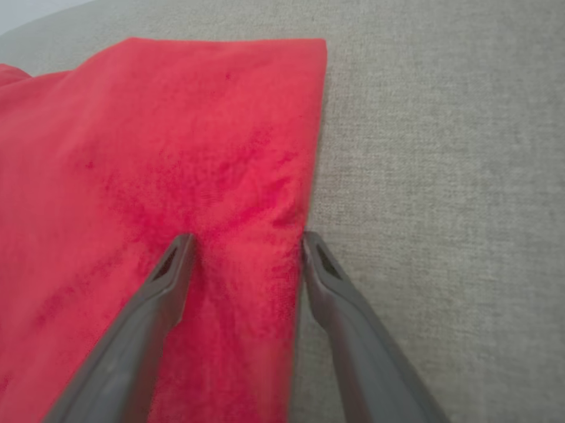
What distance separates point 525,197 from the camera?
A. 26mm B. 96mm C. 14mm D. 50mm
B. 96mm
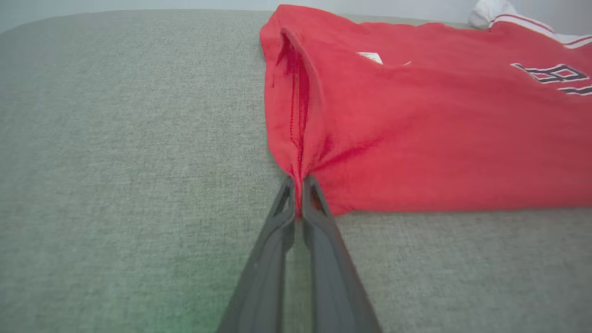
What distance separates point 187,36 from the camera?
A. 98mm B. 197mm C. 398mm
B. 197mm
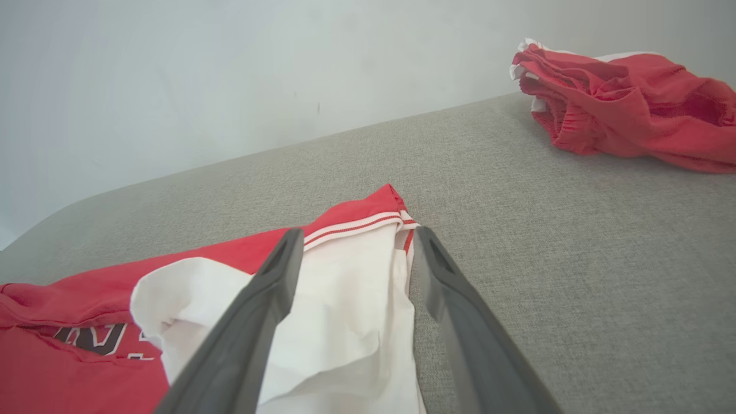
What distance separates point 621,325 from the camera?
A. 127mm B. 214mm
A. 127mm
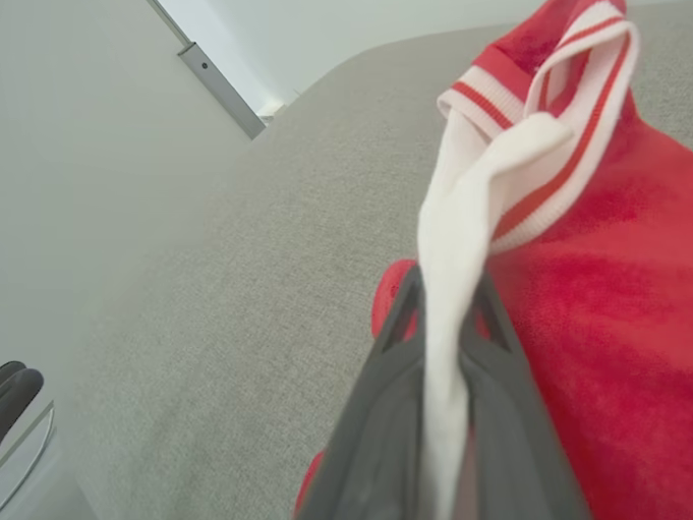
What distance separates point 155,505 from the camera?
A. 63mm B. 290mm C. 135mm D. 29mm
B. 290mm
